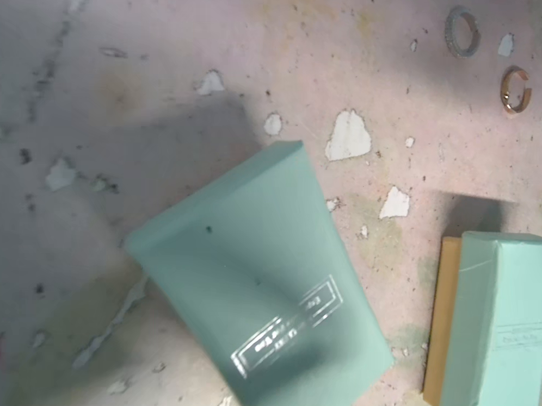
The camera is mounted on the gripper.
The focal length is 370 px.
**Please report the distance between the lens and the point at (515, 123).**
6.9 inches.

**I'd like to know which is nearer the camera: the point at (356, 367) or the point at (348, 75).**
The point at (356, 367).

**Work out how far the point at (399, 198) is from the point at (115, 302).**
4.3 inches.

